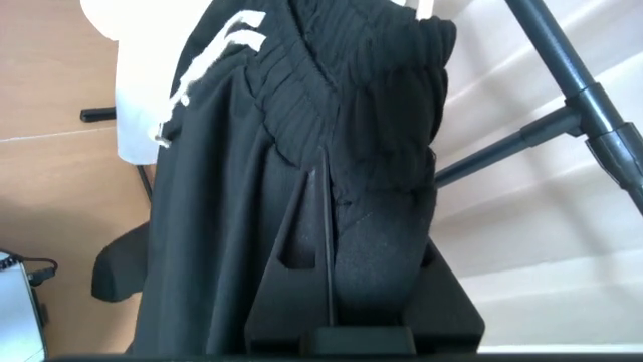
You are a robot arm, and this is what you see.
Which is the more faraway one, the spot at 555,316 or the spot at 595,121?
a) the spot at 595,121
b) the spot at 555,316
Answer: b
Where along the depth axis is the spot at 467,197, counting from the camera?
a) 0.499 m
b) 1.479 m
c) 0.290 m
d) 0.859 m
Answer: d
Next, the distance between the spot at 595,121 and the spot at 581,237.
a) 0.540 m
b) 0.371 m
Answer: a
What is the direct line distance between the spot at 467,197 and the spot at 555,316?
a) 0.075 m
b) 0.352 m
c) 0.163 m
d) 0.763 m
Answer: b
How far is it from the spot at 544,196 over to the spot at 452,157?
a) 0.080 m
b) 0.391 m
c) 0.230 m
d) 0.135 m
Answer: c
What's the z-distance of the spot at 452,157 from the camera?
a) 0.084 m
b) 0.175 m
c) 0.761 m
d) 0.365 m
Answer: c
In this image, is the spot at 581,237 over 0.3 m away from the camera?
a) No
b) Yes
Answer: b
